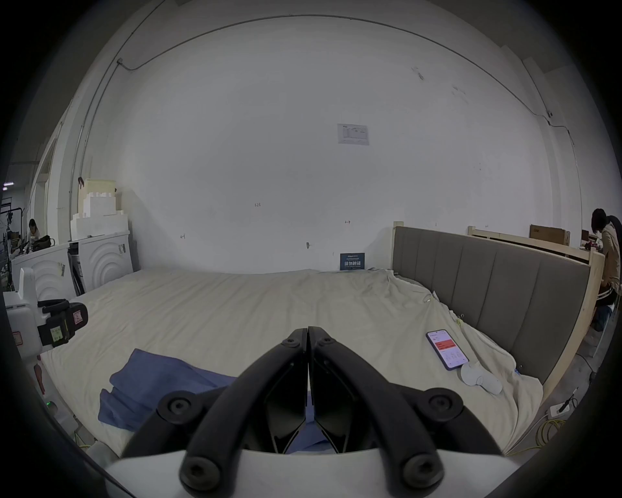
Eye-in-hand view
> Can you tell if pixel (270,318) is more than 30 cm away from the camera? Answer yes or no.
Yes.
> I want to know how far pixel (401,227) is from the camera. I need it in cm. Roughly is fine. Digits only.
104
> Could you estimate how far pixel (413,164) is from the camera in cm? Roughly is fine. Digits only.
116
